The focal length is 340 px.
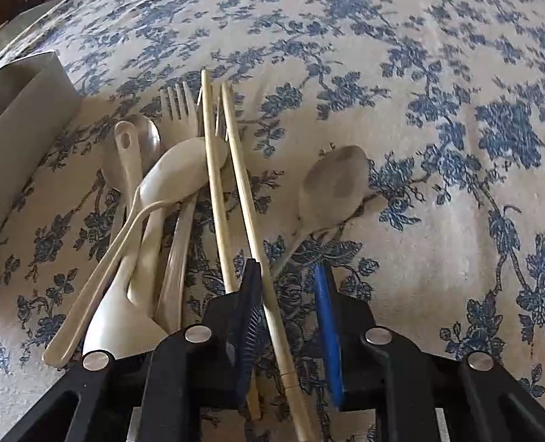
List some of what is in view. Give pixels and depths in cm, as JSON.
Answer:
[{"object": "flowered tablecloth", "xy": [453, 94], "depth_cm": 19.1}]

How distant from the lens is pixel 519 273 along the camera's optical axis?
0.407ft

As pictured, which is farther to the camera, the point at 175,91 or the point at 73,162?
the point at 175,91

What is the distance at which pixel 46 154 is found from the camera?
0.220 meters

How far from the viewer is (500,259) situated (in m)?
0.130

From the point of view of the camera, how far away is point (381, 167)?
168 mm

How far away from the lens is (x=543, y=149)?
157mm

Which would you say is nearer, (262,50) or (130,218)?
(130,218)

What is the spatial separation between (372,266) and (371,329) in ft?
0.206

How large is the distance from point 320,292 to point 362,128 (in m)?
0.116

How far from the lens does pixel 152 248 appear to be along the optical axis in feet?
0.494

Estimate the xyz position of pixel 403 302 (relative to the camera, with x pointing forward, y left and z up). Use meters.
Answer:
(0.129, -0.054, -0.035)

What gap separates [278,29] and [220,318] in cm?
26.4

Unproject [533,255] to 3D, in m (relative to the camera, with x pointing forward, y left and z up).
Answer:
(0.126, -0.126, -0.020)

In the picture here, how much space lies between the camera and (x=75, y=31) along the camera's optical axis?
378 millimetres

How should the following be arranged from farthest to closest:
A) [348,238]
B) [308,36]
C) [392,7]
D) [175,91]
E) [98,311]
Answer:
[392,7] > [308,36] > [175,91] > [348,238] > [98,311]

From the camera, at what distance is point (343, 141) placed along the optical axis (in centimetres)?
18.1

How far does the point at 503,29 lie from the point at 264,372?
36.5 cm
